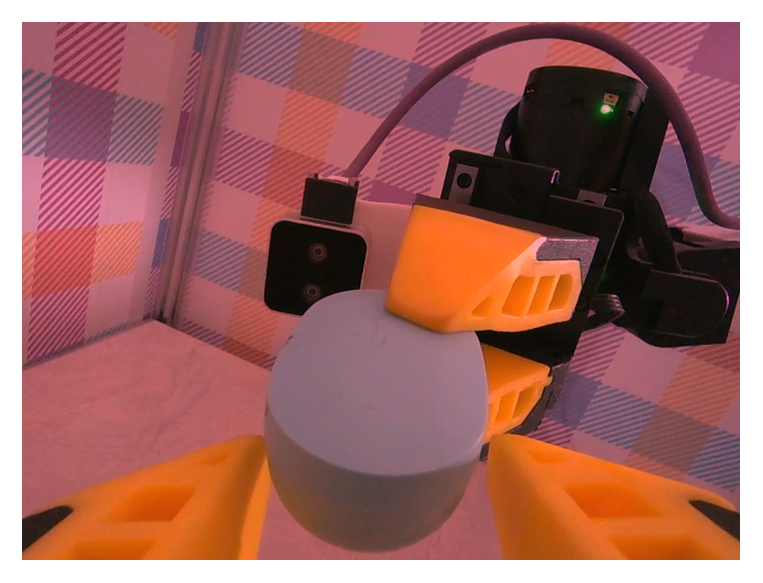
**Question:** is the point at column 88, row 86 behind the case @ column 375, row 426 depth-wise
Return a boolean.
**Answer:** true

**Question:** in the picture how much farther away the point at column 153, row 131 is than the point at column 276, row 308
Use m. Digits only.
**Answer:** 0.449

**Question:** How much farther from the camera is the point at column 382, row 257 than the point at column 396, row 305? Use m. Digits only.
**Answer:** 0.099

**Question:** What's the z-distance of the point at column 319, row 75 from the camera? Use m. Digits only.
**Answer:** 0.674

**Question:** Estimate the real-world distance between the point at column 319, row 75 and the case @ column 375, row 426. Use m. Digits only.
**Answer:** 0.709

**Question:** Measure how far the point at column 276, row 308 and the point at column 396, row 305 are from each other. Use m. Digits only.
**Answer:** 0.107

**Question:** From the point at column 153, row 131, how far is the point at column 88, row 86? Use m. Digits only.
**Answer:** 0.124

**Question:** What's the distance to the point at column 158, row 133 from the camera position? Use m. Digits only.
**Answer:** 0.649

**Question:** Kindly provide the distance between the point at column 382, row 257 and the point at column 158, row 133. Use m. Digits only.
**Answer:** 0.603

